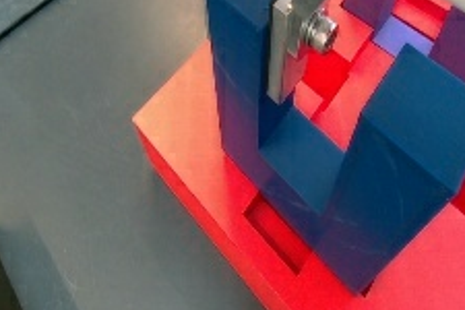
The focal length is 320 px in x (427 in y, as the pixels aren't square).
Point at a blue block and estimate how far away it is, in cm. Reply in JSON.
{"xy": [416, 143], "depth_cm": 9.4}
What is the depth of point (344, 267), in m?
0.16
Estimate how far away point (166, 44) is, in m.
0.33
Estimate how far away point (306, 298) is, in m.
0.17
